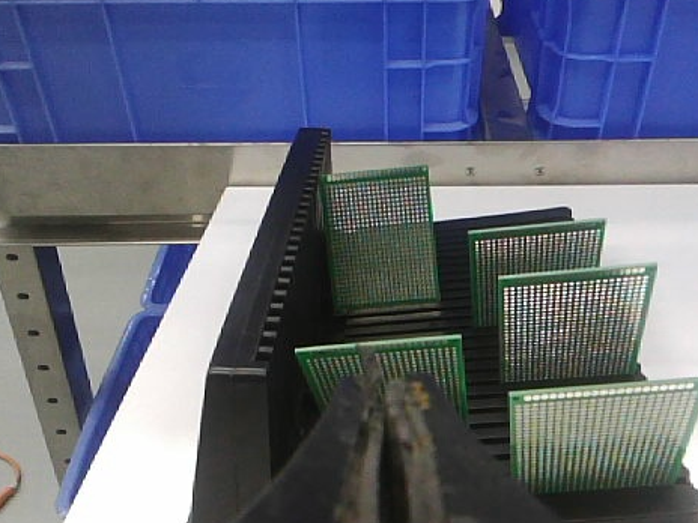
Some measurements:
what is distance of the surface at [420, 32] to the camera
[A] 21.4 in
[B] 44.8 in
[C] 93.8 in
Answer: [A]
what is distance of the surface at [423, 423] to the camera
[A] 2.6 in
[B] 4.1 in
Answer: [B]
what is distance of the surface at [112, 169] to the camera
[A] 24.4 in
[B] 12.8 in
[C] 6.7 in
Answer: [A]
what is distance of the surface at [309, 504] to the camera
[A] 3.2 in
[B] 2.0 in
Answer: [A]
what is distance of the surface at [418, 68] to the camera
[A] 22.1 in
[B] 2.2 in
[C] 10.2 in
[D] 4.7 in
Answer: [A]
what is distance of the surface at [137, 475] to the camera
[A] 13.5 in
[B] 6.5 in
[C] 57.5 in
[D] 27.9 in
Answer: [A]
